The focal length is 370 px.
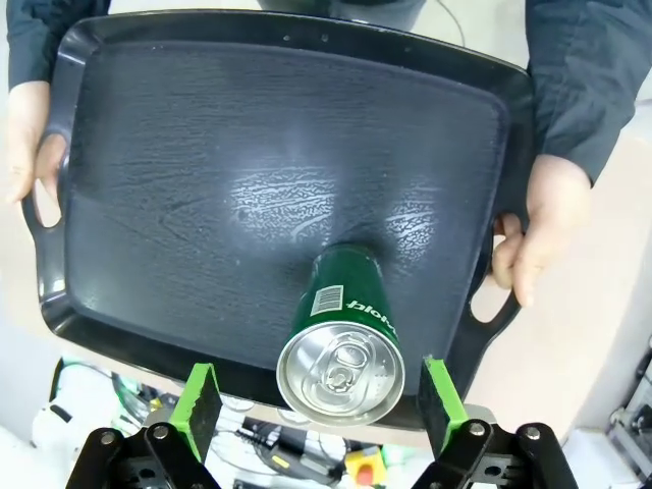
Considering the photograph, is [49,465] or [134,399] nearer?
[49,465]

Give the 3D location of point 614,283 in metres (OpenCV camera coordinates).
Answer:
(0.473, 0.051, 0.478)

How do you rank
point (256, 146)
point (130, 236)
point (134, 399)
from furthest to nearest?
1. point (134, 399)
2. point (130, 236)
3. point (256, 146)

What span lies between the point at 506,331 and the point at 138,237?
1.657ft

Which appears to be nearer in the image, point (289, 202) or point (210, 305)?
point (289, 202)

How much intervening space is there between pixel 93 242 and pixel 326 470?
694mm

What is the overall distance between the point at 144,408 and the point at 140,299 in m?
0.60

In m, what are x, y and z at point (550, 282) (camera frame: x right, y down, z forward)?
(0.336, 0.045, 0.486)

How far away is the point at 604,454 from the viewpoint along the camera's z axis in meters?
1.34

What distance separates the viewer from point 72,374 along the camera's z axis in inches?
29.13

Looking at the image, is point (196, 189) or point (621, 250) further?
point (621, 250)

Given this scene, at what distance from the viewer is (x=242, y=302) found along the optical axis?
0.31m

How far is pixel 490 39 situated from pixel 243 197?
1.19 m

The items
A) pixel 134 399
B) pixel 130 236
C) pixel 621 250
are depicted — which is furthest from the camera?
pixel 134 399

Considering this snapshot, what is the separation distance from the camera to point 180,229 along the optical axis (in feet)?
0.98

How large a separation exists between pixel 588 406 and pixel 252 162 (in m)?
2.15

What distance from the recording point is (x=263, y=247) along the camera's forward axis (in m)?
0.30

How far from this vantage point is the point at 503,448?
0.09 m

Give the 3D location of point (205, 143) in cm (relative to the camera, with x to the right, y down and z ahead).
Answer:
(-9.7, -8.8, 27.7)

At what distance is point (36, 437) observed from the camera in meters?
0.51

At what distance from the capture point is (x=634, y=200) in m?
0.44

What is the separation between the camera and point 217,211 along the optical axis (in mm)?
292

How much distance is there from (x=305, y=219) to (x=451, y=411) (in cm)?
20.8
